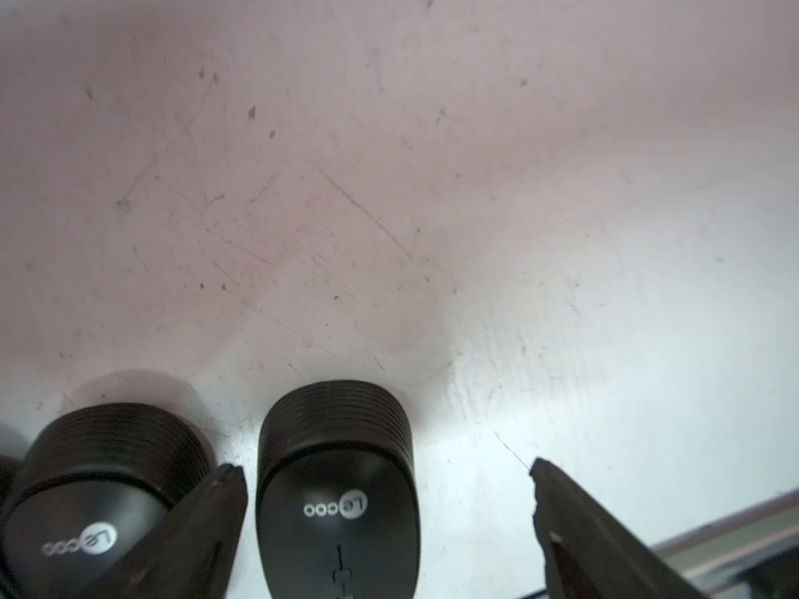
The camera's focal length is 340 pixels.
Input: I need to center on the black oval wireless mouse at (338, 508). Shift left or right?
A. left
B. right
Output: A.
